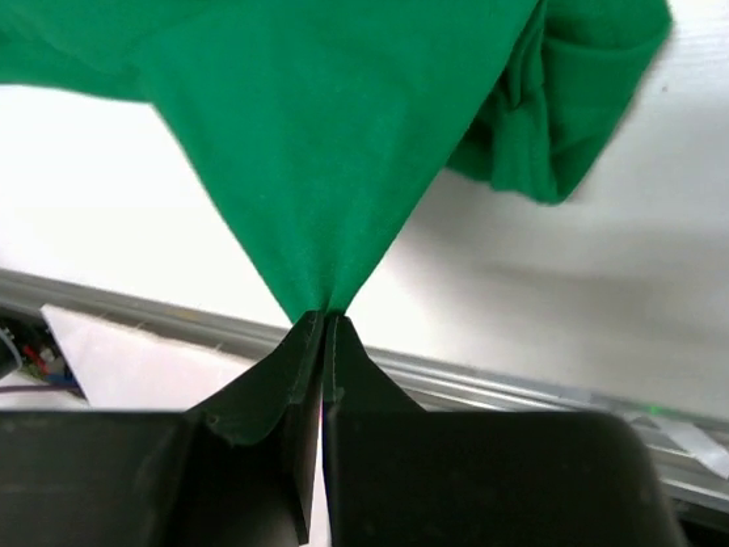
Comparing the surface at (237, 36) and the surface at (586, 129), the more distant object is the surface at (237, 36).
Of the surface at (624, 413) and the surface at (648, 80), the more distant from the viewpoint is the surface at (624, 413).
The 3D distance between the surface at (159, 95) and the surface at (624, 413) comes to 0.255 m.
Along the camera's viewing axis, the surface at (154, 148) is 0.304 m out.
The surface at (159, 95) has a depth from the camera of 0.219 m.
